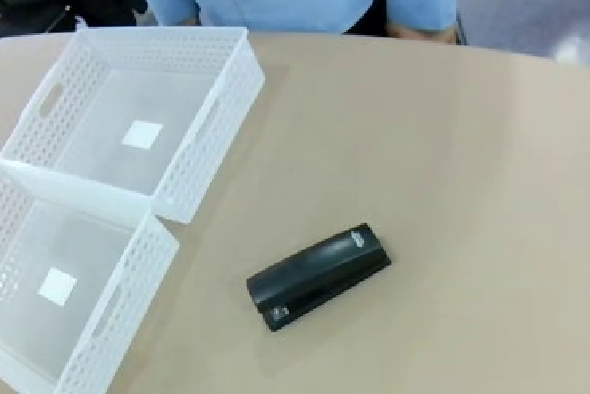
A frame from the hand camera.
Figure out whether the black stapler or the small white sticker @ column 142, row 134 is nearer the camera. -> the black stapler
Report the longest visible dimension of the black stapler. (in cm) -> 11.2 cm
